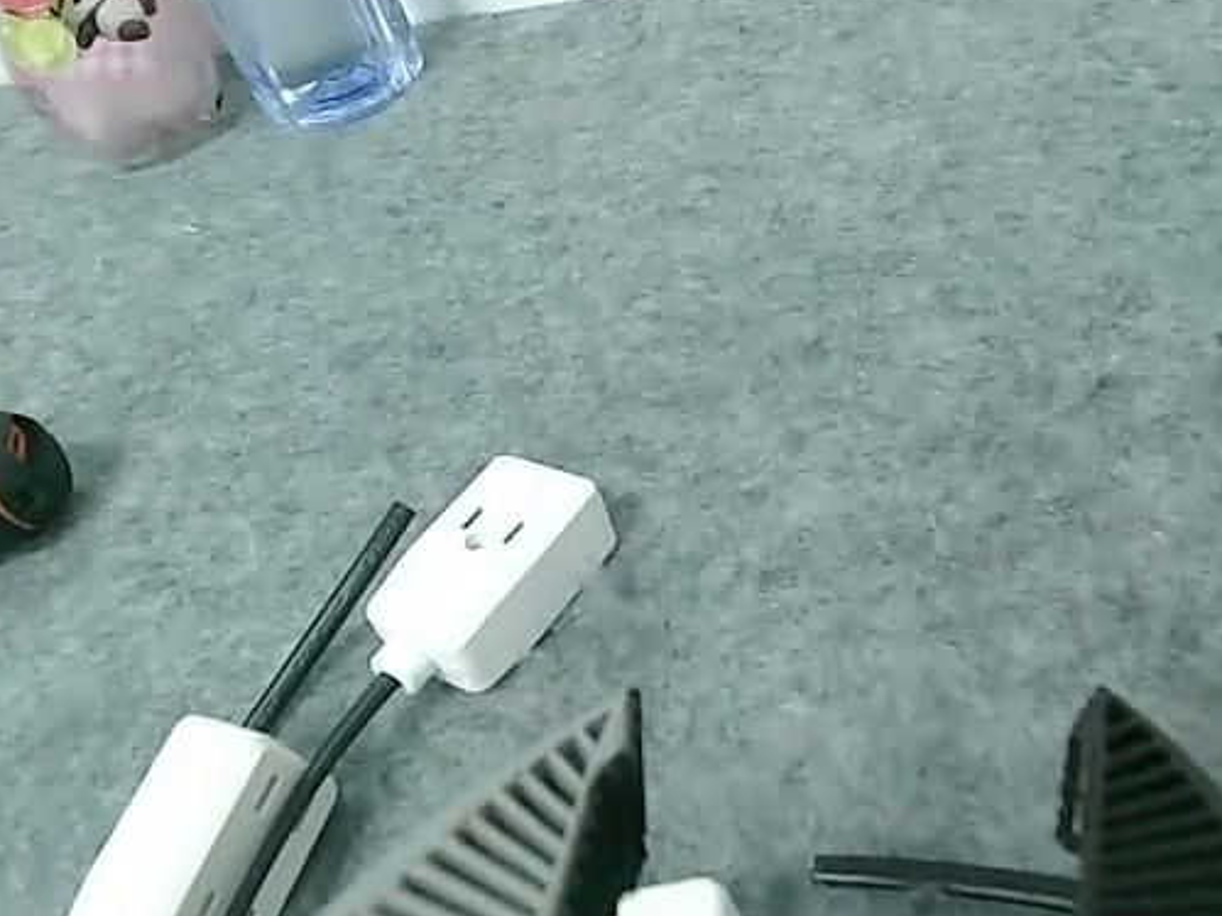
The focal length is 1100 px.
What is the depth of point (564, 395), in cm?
27.9
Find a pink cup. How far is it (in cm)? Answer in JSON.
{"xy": [99, 45], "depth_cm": 35.1}
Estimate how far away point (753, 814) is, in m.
0.201
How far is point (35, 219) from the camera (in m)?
0.381
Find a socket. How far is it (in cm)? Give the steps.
Location: (493, 569)
Endpoints: (397, 682), (577, 475)
Apparent size = sqrt((577 - 397)**2 + (682 - 475)**2) = 274 px
Real size ~ 5.5 cm
Distance from the camera = focal length * real size / apparent size = 1100 * 5.5 / 274 = 22.1 cm
